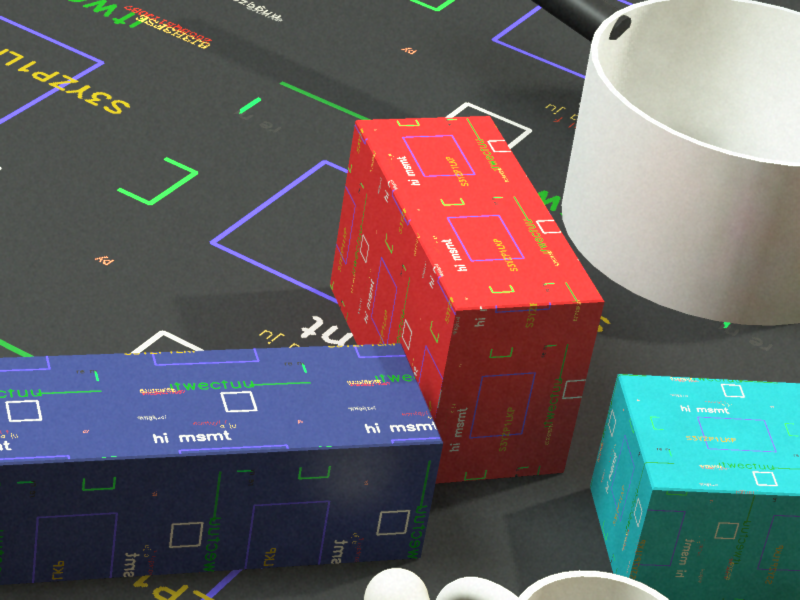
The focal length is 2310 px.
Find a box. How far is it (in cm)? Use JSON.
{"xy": [467, 291], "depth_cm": 96.5}
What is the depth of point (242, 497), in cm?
92.2
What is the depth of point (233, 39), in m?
1.312
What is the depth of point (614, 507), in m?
0.981
